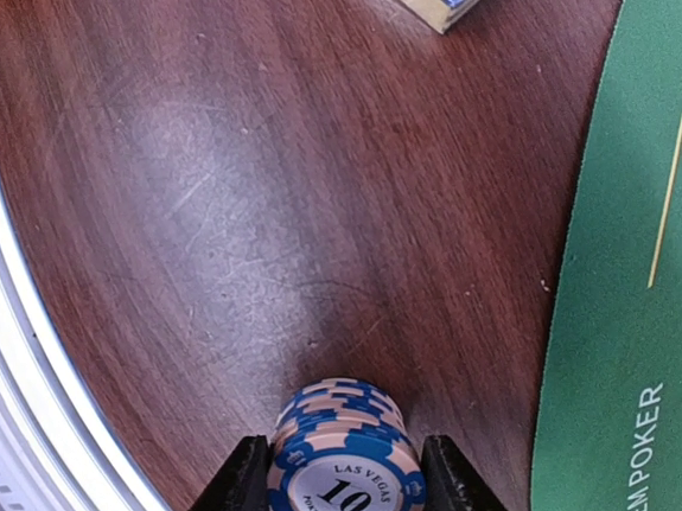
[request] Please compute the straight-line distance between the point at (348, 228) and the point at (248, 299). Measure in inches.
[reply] Just about 1.4 inches.
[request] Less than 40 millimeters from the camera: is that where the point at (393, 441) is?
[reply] no
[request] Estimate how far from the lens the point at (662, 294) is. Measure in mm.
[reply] Depth: 104 millimeters.
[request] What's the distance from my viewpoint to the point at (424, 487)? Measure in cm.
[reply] Estimated at 7.5 centimeters.
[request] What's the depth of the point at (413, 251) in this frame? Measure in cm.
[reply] Somewhere near 11.1 centimeters.
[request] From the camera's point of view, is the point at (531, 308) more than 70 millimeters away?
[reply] yes
